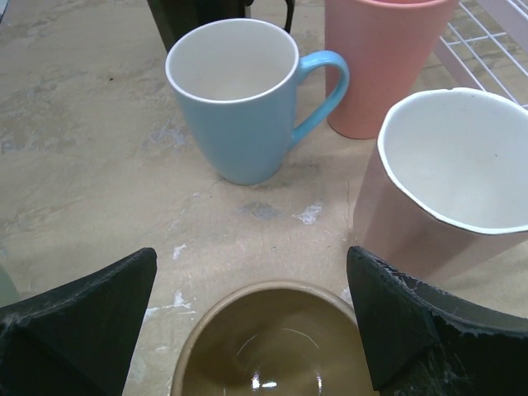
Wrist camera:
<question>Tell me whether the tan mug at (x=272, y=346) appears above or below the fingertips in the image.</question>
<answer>below</answer>
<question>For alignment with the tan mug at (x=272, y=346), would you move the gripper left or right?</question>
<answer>right</answer>
